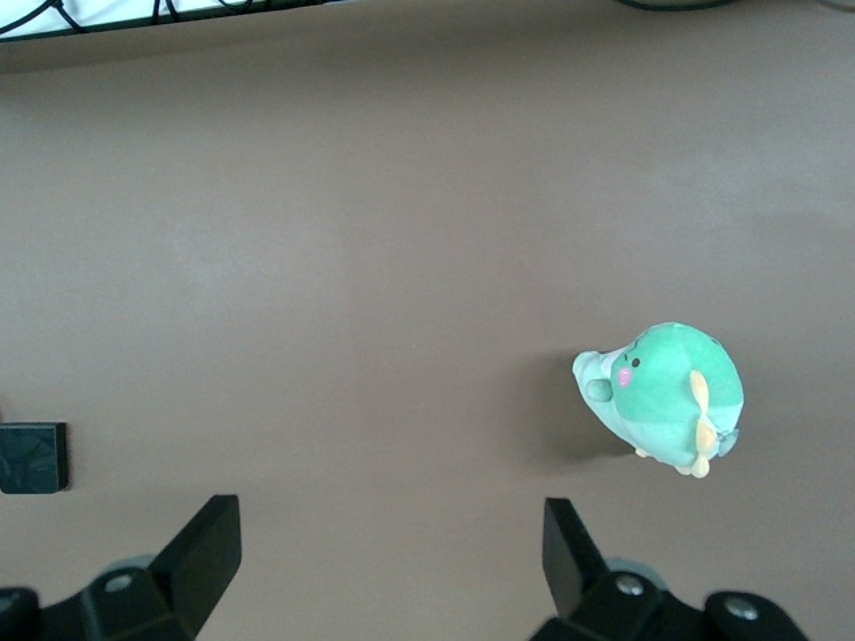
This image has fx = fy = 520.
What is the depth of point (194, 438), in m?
0.621
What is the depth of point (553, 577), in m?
0.135
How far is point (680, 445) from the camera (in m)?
0.425
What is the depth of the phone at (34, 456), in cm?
62.8
